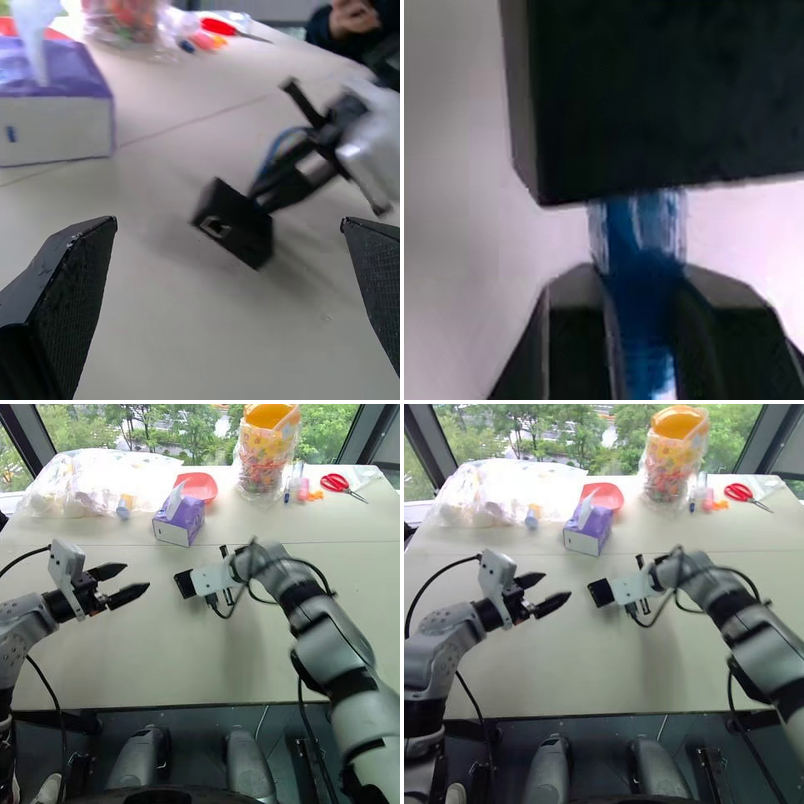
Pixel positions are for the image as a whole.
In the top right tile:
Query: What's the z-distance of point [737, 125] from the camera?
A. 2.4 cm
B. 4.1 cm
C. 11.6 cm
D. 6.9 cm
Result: D
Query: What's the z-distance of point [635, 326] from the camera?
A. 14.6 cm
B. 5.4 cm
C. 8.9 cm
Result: C
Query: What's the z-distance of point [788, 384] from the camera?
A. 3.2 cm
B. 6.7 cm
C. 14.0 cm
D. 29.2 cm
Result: B
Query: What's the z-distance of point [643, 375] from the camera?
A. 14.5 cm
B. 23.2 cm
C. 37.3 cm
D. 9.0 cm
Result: D
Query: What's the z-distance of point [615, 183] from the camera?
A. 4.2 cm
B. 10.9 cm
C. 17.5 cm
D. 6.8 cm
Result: D
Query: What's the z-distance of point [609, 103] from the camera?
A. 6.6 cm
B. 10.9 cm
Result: A
